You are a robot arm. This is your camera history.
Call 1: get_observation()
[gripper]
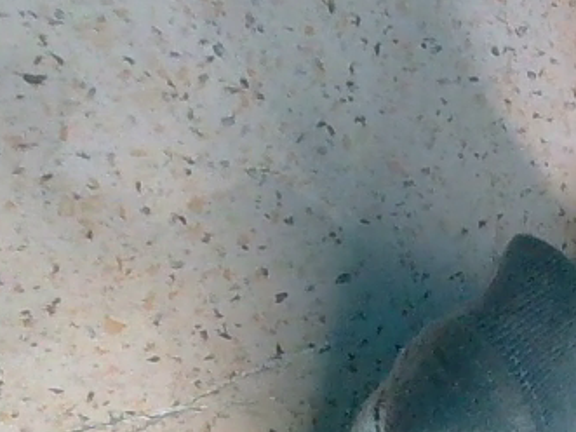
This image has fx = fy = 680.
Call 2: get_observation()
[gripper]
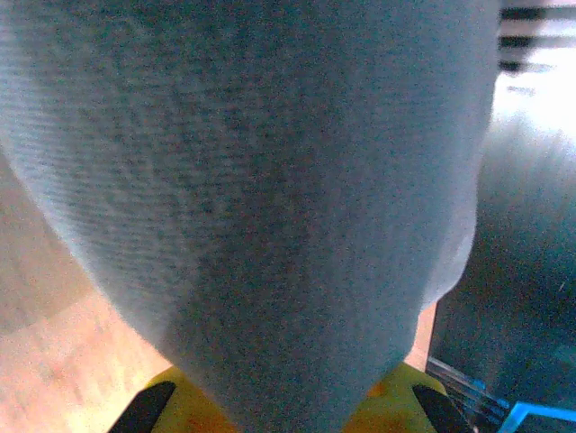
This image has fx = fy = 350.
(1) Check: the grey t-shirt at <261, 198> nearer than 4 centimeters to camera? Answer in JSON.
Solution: {"result": false}
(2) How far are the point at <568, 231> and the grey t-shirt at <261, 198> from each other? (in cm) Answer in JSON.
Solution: {"result_cm": 37.6}
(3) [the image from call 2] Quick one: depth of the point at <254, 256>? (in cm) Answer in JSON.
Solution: {"result_cm": 5.4}
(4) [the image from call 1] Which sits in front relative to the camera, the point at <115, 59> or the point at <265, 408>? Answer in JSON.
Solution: {"result": "point at <115, 59>"}
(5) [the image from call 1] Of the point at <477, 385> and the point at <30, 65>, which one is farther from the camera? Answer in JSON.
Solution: {"result": "point at <30, 65>"}
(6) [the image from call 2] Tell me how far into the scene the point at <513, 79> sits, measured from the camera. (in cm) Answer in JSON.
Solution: {"result_cm": 27.2}
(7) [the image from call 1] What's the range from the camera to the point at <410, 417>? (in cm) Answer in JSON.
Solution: {"result_cm": 11.8}
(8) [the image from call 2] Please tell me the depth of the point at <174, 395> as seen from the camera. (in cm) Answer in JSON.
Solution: {"result_cm": 6.0}
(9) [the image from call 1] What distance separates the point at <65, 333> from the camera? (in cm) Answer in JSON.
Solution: {"result_cm": 16.5}
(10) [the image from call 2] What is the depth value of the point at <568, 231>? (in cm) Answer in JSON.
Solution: {"result_cm": 32.0}
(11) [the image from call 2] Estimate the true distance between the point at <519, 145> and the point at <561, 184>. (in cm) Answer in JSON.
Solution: {"result_cm": 4.9}
